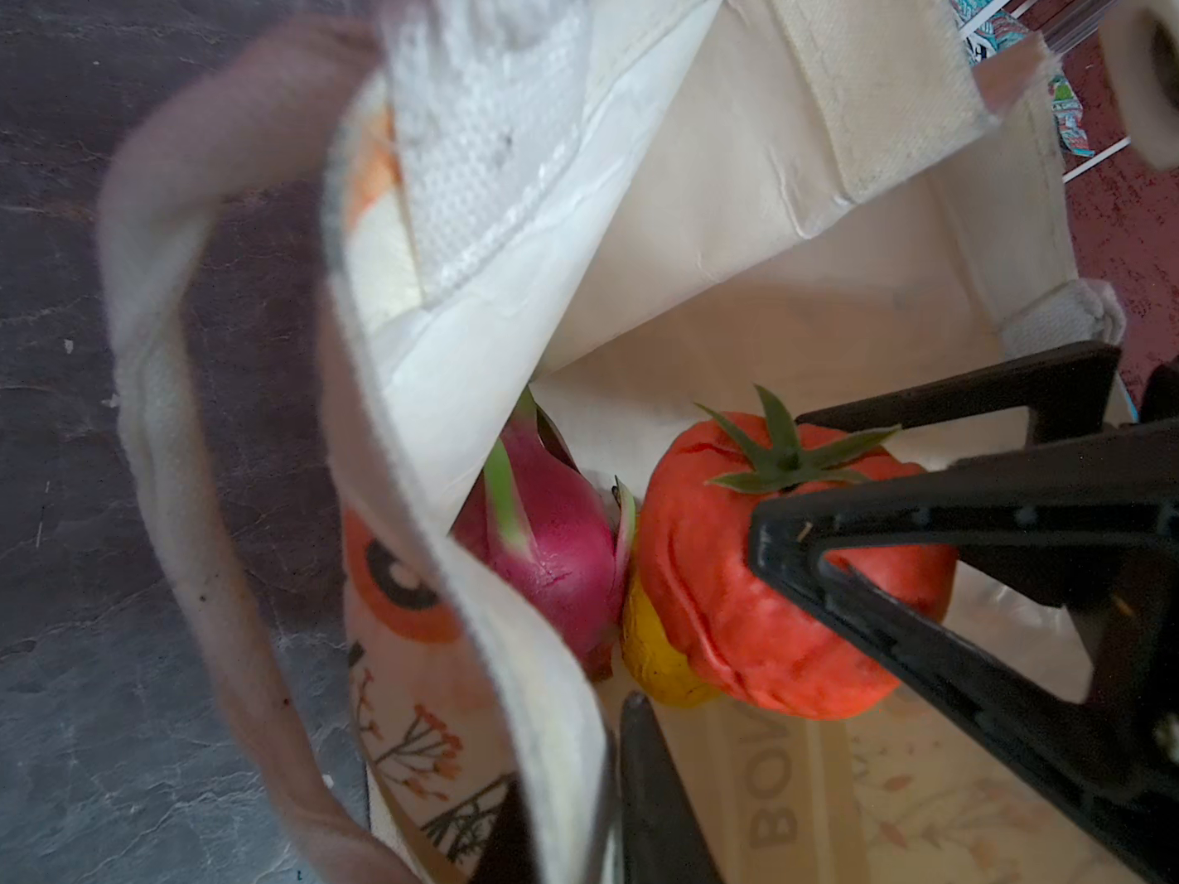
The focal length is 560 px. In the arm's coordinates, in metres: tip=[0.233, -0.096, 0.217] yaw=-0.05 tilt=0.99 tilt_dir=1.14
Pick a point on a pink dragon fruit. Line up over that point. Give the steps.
Pink dragon fruit: at (531, 523)
Going straight down, the gripper lands at: (363, 698)
Error right in the picture ≈ 0.039 m
Error up in the picture ≈ 0.061 m
Picture right, in the arm's axes = (cos(yaw), sin(yaw)) = (cos(-0.05), sin(-0.05)) = (0.999, -0.050)
Picture up, in the arm's axes = (-sin(yaw), cos(yaw)) = (0.050, 0.999)
Move = error right · picture right + error up · picture up = 0.039 · (0.999, -0.050) + 0.061 · (0.050, 0.999) = (0.042, 0.059) m
New position = tip + move = (0.233, -0.096) + (0.042, 0.059) = (0.275, -0.037) m
Length of the move = √(0.042² + 0.059²) = 0.072 m
Lined up before the move (within 0.02 m)? 0.072 ≥ 0.02, so no
